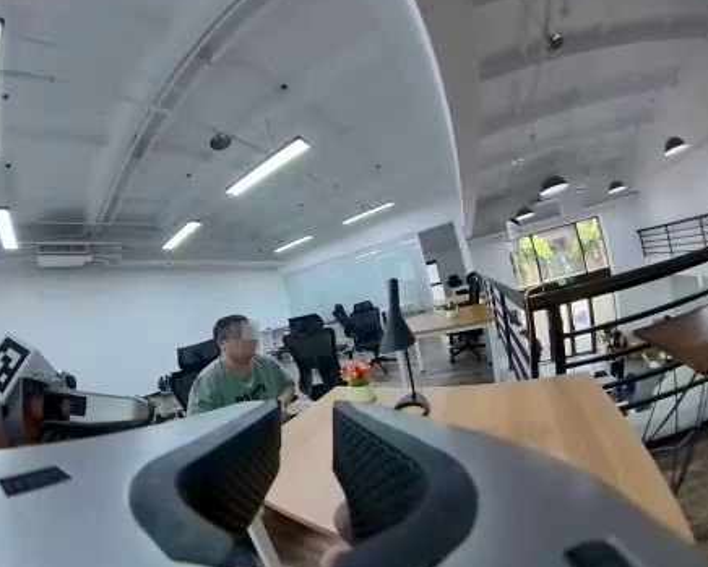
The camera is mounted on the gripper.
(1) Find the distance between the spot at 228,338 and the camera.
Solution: The spot at 228,338 lies at roughly 1.09 metres from the camera.
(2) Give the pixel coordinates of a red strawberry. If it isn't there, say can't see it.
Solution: can't see it
